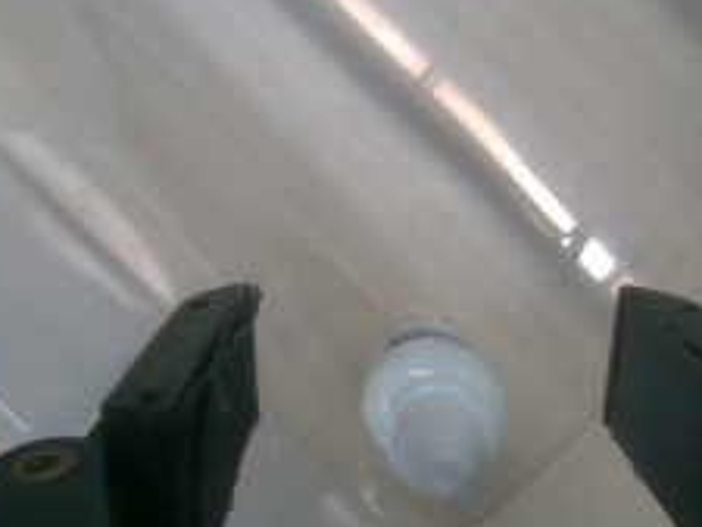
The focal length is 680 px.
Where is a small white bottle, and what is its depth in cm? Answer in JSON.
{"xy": [432, 397], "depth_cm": 12.9}
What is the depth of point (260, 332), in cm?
19.4
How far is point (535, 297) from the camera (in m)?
0.19
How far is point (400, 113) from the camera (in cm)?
18.9
